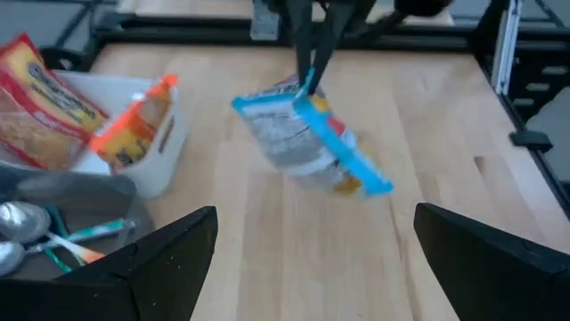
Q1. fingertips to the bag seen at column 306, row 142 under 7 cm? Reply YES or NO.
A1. NO

